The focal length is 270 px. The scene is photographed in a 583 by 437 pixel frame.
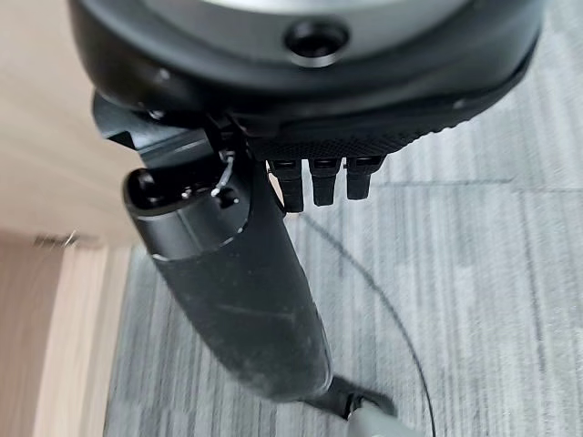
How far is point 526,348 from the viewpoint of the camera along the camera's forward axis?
19.46 inches

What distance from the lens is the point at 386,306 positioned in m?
0.54

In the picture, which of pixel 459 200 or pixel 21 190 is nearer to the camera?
pixel 21 190

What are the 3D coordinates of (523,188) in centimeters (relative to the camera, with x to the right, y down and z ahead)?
(46.5, -7.8, 54.7)

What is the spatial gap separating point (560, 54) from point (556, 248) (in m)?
0.44

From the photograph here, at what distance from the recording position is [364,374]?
1.726 ft

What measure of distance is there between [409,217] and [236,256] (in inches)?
22.33

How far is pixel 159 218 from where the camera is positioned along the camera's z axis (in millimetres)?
61

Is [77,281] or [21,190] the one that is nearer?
[21,190]

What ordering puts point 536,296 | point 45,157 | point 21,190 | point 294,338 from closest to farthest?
point 294,338 < point 45,157 < point 21,190 < point 536,296

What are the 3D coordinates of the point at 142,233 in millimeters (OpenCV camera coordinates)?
(-35, 2, 66)

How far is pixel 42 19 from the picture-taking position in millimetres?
127

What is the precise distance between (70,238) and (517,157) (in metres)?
0.88

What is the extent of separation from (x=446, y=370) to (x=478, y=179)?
14.86 inches

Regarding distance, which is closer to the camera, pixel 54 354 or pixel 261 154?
pixel 261 154

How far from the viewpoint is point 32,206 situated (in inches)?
13.03

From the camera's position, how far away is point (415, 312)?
0.53m

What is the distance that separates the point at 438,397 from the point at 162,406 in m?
0.54

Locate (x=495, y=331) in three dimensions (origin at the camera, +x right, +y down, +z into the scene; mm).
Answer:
(379, 193, 507)

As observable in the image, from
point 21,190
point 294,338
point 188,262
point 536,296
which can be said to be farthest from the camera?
point 536,296

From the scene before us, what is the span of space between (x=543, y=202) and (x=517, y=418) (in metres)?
0.40

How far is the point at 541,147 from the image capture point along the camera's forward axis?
558 millimetres

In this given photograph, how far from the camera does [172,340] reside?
59.7 cm
